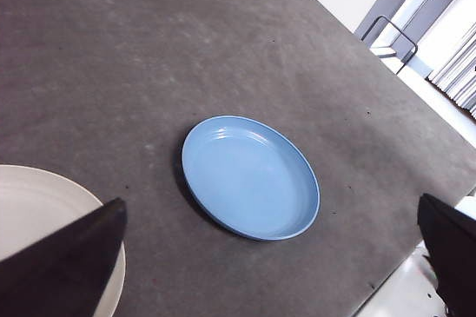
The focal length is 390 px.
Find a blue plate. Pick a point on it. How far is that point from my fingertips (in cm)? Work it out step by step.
Where the fingertips would meet: at (277, 207), depth ≈ 12.3 cm
Blue plate: at (251, 177), depth ≈ 53.9 cm
Forward = object depth − fingertip depth = 53.9 − 12.3 = 41.6 cm
Right of the fingertips ≈ -3.2 cm
Down from the fingertips ≈ 6.0 cm
Straight-line distance = √(forward² + right² + down²) = √(41.6² + (-3.2)² + 6.0²) = 42.2 cm
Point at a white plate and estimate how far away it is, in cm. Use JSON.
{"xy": [33, 217], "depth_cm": 37.8}
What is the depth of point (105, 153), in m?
0.463
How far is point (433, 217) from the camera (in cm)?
11.0
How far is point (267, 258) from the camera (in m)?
0.466
